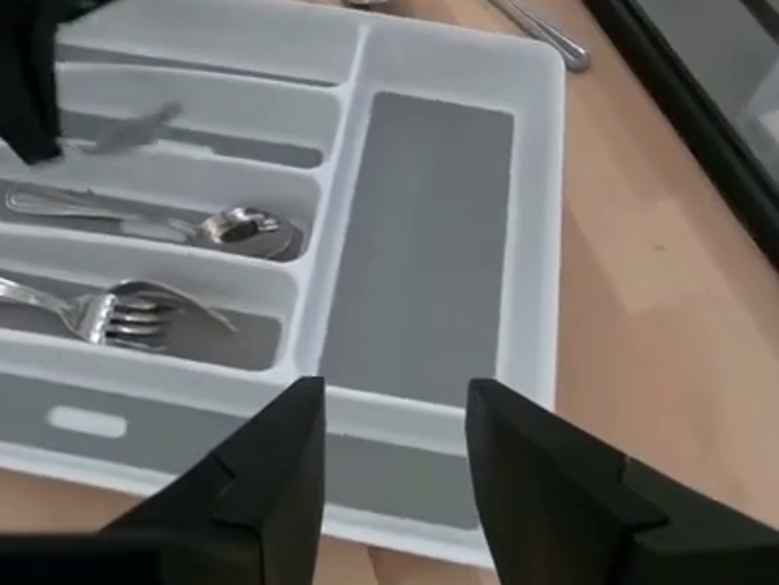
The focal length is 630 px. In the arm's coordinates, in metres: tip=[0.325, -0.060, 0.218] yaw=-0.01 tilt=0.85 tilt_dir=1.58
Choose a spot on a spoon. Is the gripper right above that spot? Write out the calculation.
Spoon: at (232, 226)
Where the gripper would land: (371, 562)
Offset right in the image ≈ -0.076 m
Offset up in the image ≈ 0.175 m
Image right, in the arm's axes = (cos(yaw), sin(yaw)) = (cos(-0.01), sin(-0.01)) = (1.000, -0.010)
Image up, in the arm's axes = (-sin(yaw), cos(yaw)) = (0.010, 1.000)
Move = offset right · image right + offset up · image up = -0.076 · (1.000, -0.010) + 0.175 · (0.010, 1.000) = (-0.074, 0.176) m
Goal = tip + move = (0.325, -0.060) + (-0.074, 0.176) = (0.251, 0.116) m
Distance to move = √((-0.074)² + 0.176²) = 0.191 m
Lined up (within 0.02 m)? 0.191 ≥ 0.02, so no
